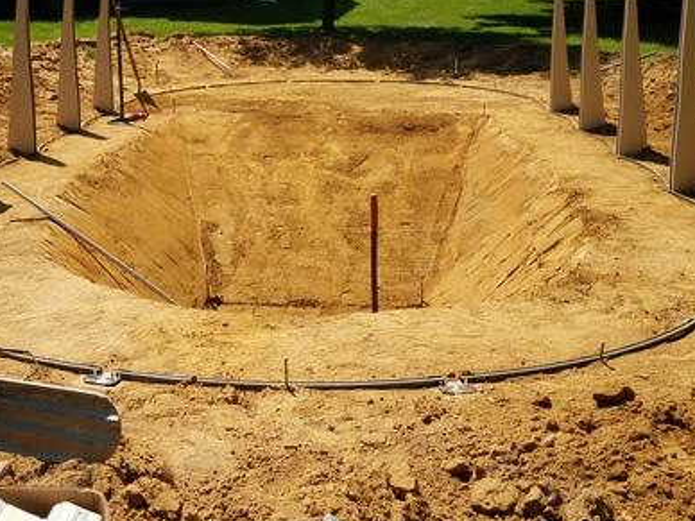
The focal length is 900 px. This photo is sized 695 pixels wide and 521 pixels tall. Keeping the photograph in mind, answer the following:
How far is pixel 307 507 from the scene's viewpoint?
4167 mm

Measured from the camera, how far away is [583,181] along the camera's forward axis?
9513 mm

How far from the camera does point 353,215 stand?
478 inches

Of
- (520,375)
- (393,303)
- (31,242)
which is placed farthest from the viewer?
(393,303)

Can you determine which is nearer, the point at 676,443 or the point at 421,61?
the point at 676,443

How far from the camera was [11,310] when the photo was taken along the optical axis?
6.52 metres

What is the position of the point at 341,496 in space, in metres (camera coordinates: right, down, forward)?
(-0.03, 1.09, 4.23)

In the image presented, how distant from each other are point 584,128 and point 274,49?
8.03 m

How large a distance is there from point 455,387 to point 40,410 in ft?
8.41

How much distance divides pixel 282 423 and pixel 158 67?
12458 mm

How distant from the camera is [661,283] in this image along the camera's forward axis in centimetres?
702

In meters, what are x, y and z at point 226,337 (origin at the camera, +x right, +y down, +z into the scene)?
(-0.84, 0.53, 6.23)

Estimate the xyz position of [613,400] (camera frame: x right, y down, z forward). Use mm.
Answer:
(1453, 759, 5044)

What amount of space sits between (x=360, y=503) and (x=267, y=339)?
2.24 metres

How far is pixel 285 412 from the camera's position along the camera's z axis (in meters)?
5.11

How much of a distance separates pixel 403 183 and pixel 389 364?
6.83 m

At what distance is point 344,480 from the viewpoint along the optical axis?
172 inches

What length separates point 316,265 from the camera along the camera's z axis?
1161 cm

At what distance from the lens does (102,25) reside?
11958 mm

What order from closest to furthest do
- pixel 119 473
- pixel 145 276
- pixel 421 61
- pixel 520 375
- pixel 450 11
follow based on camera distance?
1. pixel 119 473
2. pixel 520 375
3. pixel 145 276
4. pixel 421 61
5. pixel 450 11

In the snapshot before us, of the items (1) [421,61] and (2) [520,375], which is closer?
(2) [520,375]

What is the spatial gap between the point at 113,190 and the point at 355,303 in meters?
3.25

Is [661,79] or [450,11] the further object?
[450,11]
